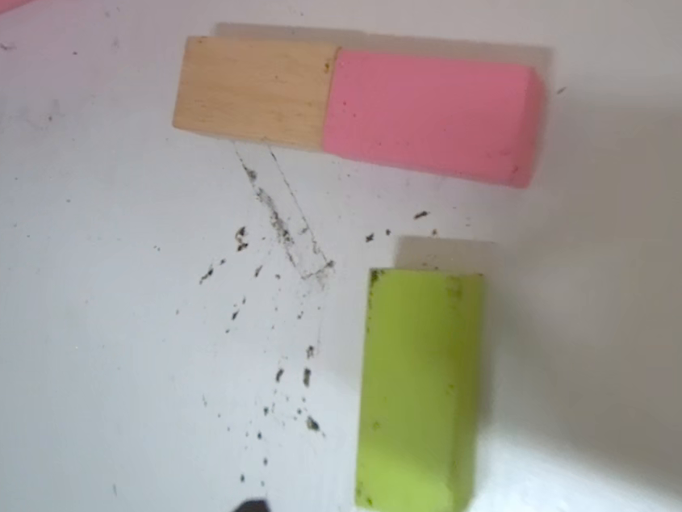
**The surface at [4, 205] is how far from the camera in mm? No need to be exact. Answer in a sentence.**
From the lens, the surface at [4, 205] is about 261 mm away.

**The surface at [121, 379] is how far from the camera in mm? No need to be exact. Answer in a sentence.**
From the lens, the surface at [121, 379] is about 221 mm away.

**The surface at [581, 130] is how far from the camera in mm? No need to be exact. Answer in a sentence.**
From the lens, the surface at [581, 130] is about 136 mm away.

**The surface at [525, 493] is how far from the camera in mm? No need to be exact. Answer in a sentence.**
From the lens, the surface at [525, 493] is about 144 mm away.

